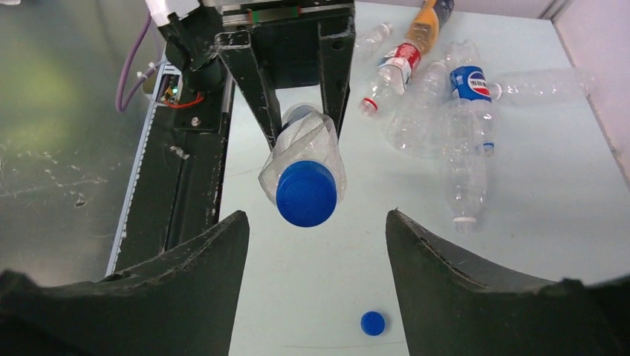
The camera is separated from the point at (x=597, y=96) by 0.646 m.
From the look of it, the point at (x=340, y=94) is 0.222 m from the camera.
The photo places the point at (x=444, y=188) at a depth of 0.521 m.
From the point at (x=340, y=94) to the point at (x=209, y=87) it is 0.373 m.
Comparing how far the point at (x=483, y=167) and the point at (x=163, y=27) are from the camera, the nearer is the point at (x=163, y=27).
